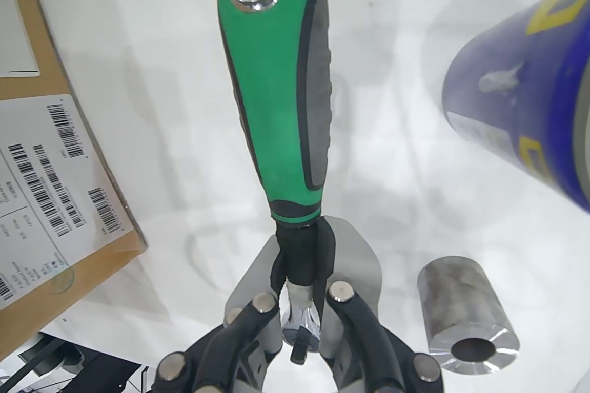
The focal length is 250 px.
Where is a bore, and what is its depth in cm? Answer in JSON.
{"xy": [462, 312], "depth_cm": 10.9}
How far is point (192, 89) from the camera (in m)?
0.14
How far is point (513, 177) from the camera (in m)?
0.11
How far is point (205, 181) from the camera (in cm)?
16.6
